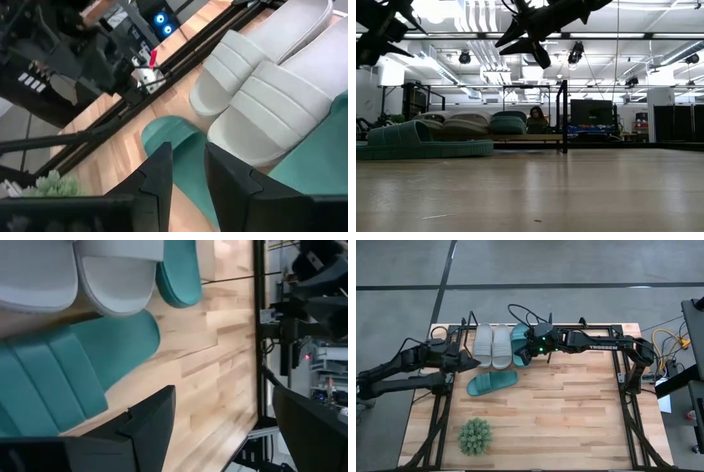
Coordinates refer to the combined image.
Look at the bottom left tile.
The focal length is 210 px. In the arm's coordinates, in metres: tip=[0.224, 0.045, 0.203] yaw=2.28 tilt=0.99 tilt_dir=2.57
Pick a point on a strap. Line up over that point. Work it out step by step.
Strap: at (53, 379)
Where the gripper would land: (77, 367)
Gap right in the picture ≈ -0.017 m
Gap up in the picture ≈ -0.011 m
Picture right, in the arm's axes = (cos(yaw), sin(yaw)) = (cos(2.28), sin(2.28)) = (-0.651, 0.759)
Picture up, in the arm's axes = (-sin(yaw), cos(yaw)) = (-0.759, -0.651)
Move = gap right · picture right + gap up · picture up = -0.017 · (-0.651, 0.759) + (-0.011) · (-0.759, -0.651) = (0.019, -0.006) m
New position = tip + move = (0.224, 0.045) + (0.019, -0.006) = (0.243, 0.039) m
Length of the move = √(0.019² + (-0.006)²) = 0.01992 m
Lined up before moving (within 0.02 m)? 0.01992 < 0.02, so yes
